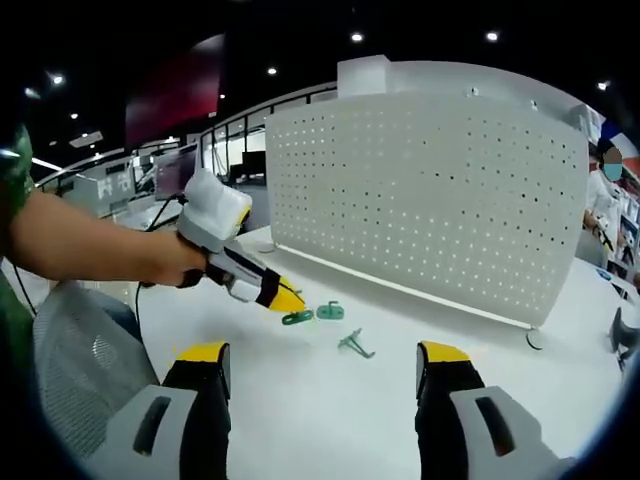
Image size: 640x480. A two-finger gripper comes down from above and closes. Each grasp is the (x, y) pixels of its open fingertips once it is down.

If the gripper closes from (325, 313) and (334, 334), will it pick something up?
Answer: No

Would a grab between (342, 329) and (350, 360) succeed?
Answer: Yes

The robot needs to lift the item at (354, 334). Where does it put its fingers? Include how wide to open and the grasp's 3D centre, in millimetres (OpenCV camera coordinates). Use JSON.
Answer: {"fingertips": [[336, 352], [361, 333]], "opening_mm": 53, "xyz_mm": [37, 134, 277]}

